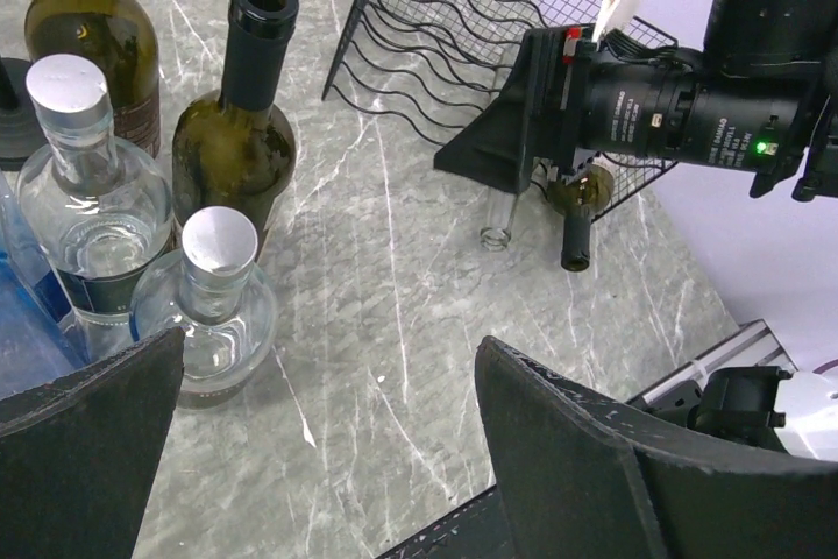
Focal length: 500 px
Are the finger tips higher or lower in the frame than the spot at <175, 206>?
In the frame, the finger tips appear lower than the spot at <175, 206>.

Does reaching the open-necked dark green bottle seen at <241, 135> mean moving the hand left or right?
I'm going with left.

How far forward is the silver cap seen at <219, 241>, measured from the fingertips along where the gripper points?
7.2 cm from the fingertips.

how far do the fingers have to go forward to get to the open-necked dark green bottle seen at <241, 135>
Roughly 15.7 cm ahead of the tips.

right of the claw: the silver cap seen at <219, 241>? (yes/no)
no

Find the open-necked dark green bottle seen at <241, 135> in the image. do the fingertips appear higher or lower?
In the image, the fingertips appear lower than the open-necked dark green bottle seen at <241, 135>.

